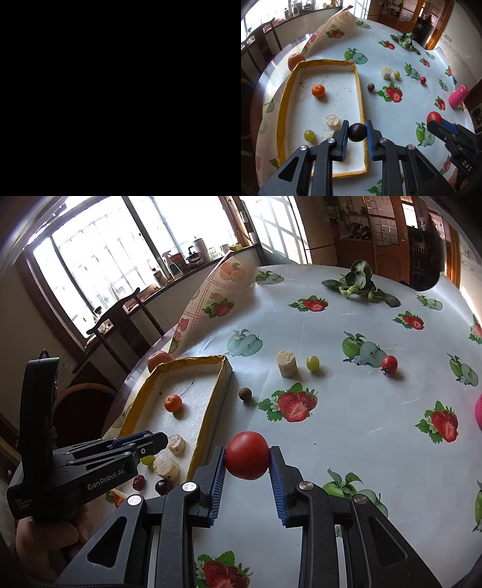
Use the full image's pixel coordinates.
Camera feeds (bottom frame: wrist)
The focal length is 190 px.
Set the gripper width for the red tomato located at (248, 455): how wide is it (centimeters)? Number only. 2.8
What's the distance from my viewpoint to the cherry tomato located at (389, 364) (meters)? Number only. 0.229
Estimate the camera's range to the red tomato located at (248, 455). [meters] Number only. 0.108
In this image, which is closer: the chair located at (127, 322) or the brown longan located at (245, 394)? brown longan
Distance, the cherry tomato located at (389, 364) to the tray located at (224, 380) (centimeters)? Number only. 28.8
